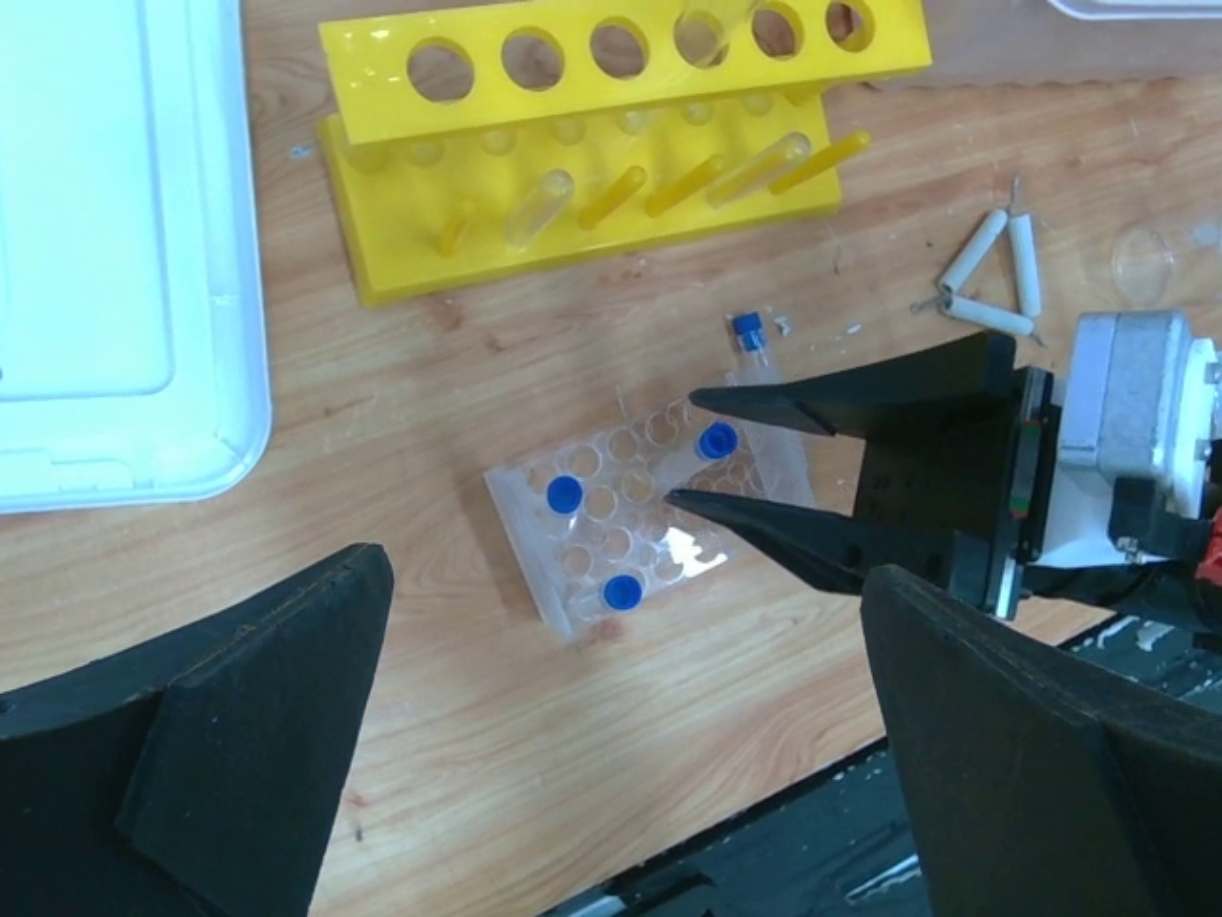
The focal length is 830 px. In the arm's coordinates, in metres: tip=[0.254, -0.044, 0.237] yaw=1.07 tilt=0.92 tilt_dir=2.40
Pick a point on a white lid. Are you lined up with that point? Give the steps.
White lid: pixel (29, 220)
Spot straight below the gripper: (472, 510)
Error right in the picture ~ -0.171 m
Error up in the picture ~ 0.110 m
Picture right, in the arm's axes = (cos(yaw), sin(yaw)) = (cos(1.07), sin(1.07)) = (0.480, 0.877)
Picture up, in the arm's axes = (-sin(yaw), cos(yaw)) = (-0.877, 0.480)
Move = error right * picture right + error up * picture up = -0.171 * (0.480, 0.877) + 0.110 * (-0.877, 0.480) = (-0.179, -0.097) m
New position = tip + move = (0.254, -0.044) + (-0.179, -0.097) = (0.075, -0.141) m
Distance to move = sqrt((-0.179)**2 + (-0.097)**2) = 0.204 m
Lined up (within 0.02 m)? 0.204 >= 0.02, so no
